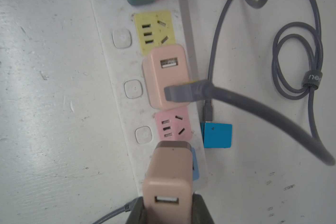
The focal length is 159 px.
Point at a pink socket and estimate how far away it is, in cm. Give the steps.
Pixel: (172, 124)
Endpoints: (158, 129), (190, 123)
Apparent size = sqrt((190 - 158)^2 + (129 - 123)^2) = 33 px
Real size ≈ 3.3 cm
Distance from the camera = focal length * real size / apparent size = 159 * 3.3 / 33 = 15.9 cm
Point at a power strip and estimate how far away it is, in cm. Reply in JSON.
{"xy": [109, 12], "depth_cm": 13.8}
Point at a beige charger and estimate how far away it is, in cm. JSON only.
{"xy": [167, 180], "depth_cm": 7.3}
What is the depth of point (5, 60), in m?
0.15
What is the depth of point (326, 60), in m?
0.26
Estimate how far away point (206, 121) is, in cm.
20.0
